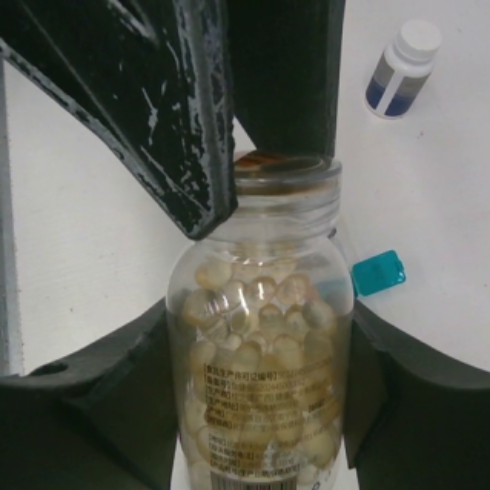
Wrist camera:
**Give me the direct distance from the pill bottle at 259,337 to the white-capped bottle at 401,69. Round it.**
36 cm

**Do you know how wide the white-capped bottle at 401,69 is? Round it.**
5 cm

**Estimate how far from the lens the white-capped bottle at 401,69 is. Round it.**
37 cm

